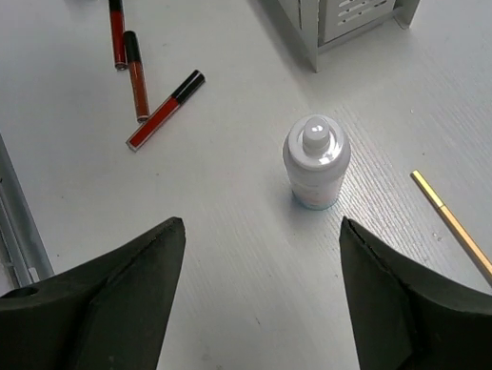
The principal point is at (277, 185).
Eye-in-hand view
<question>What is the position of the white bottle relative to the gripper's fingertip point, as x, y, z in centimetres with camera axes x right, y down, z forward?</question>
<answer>(2.9, -3.9, 6.6)</answer>
